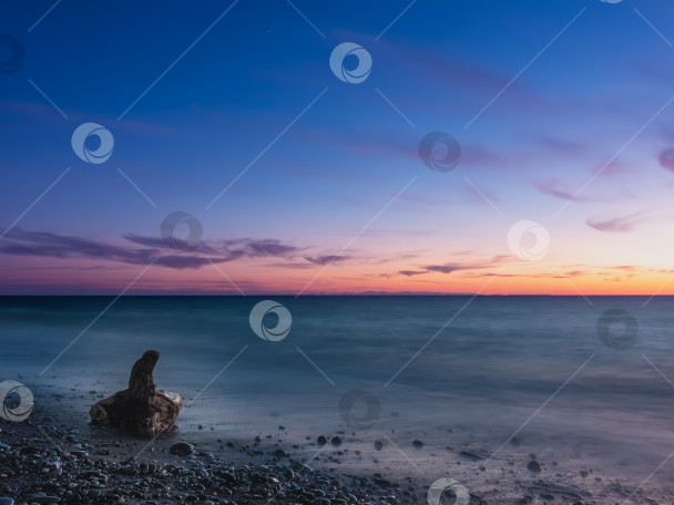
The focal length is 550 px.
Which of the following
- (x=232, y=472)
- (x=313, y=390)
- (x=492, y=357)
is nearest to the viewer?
(x=232, y=472)

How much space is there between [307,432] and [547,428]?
18.8 feet

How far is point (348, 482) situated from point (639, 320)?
66.2 metres

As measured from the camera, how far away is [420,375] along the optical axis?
2123 centimetres

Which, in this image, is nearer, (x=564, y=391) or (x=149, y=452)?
(x=149, y=452)

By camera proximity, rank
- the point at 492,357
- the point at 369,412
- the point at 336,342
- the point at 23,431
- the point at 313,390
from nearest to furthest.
1. the point at 23,431
2. the point at 369,412
3. the point at 313,390
4. the point at 492,357
5. the point at 336,342

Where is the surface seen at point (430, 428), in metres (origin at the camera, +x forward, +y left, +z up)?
(12.13, -2.06, -3.87)

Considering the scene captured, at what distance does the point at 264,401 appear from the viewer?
47.7 feet

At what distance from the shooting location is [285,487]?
23.9 feet

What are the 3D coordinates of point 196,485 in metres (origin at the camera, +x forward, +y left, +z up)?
(7.03, 1.79, -2.98)

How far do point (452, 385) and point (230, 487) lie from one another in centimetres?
1309

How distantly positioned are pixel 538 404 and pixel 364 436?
7699mm

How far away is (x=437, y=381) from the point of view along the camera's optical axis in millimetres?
19737

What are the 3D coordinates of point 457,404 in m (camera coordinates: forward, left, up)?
(15.48, -3.37, -4.28)

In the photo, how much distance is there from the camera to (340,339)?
3943 centimetres

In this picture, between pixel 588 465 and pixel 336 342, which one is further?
pixel 336 342

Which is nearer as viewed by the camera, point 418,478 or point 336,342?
point 418,478

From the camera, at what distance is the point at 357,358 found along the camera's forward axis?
2831 centimetres

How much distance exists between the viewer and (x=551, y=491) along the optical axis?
812 centimetres

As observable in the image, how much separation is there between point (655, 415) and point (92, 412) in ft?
45.7

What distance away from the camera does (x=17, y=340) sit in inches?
1266

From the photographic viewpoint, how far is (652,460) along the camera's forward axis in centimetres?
1034

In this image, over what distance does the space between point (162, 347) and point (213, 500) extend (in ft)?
86.9
